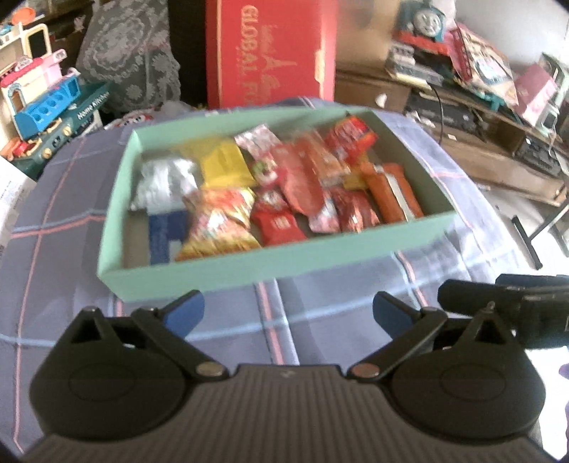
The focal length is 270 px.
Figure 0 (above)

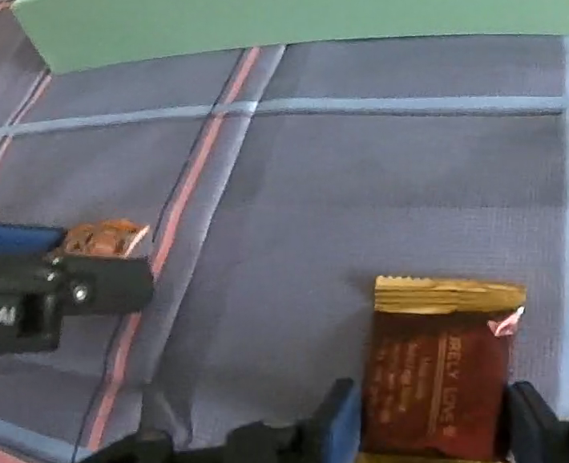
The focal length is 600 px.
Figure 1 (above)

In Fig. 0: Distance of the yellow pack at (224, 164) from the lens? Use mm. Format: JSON {"answer_mm": 325}
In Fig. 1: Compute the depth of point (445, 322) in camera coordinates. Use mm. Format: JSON {"answer_mm": 146}
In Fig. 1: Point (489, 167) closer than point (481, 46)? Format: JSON {"answer": true}
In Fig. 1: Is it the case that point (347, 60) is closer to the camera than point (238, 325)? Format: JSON {"answer": false}
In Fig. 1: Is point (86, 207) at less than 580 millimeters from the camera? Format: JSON {"answer": true}
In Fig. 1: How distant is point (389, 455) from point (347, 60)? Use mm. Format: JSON {"answer_mm": 188}
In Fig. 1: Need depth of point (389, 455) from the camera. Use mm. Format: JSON {"answer_mm": 132}
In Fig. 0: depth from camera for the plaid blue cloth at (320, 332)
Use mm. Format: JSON {"answer_mm": 231}
